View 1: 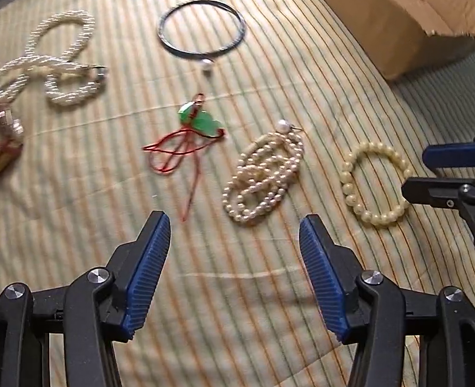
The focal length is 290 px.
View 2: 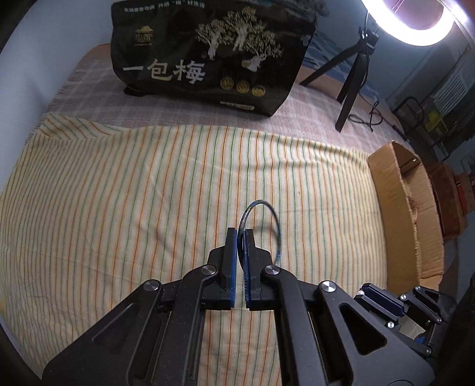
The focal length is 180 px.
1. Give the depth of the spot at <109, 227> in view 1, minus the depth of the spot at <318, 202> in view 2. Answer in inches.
-1.5 inches.
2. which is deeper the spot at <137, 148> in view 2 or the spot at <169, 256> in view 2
The spot at <137, 148> in view 2.
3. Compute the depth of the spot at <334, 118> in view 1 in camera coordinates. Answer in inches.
7.7 inches.
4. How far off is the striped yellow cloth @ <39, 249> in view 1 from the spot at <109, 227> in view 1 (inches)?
2.0 inches.
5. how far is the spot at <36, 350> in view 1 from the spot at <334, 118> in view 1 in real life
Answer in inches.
8.2 inches.
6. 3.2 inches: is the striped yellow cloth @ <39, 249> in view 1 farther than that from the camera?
Yes.
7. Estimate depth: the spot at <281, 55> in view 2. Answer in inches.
6.4 inches.
